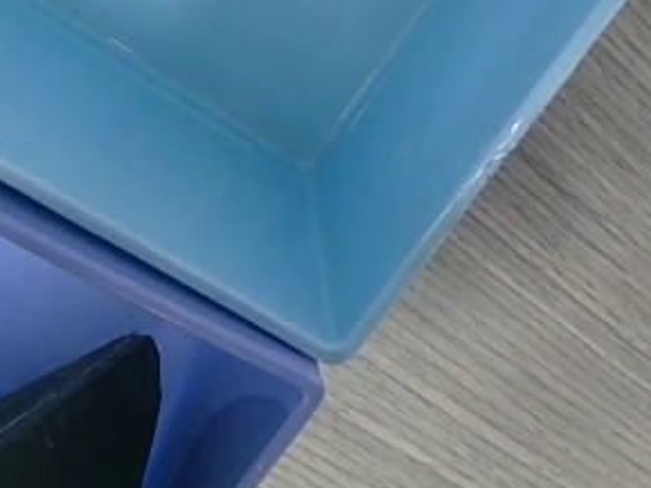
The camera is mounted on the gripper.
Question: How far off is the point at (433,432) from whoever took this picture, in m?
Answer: ~0.198 metres

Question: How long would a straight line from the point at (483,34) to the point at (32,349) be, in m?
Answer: ~0.107 metres

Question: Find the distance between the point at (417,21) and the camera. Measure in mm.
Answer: ~162 millimetres

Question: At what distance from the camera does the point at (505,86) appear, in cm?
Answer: ~11.1 centimetres

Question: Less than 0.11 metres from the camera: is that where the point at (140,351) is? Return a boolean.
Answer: false

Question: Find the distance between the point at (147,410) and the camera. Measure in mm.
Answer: ~146 millimetres

